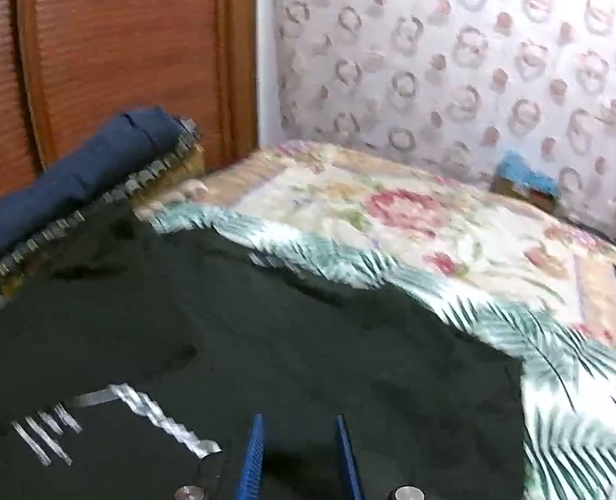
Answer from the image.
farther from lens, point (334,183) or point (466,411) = point (334,183)
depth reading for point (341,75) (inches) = 81
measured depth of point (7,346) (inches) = 10
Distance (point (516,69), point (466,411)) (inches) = 76
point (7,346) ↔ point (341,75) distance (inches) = 84
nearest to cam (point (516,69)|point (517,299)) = point (517,299)
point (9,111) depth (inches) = 27
